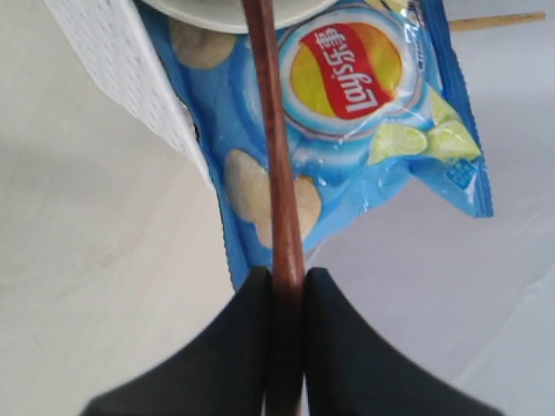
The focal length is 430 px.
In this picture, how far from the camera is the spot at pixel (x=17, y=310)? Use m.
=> ~0.227m.
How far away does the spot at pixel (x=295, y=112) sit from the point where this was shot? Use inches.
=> ~5.6in.
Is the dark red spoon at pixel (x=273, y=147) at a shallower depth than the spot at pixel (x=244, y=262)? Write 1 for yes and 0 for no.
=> 1
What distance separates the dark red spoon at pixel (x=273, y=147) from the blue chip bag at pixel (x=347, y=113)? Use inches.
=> ~1.7in.
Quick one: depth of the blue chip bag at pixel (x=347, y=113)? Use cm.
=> ~14.2cm.
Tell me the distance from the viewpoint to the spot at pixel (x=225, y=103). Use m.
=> ~0.154m.
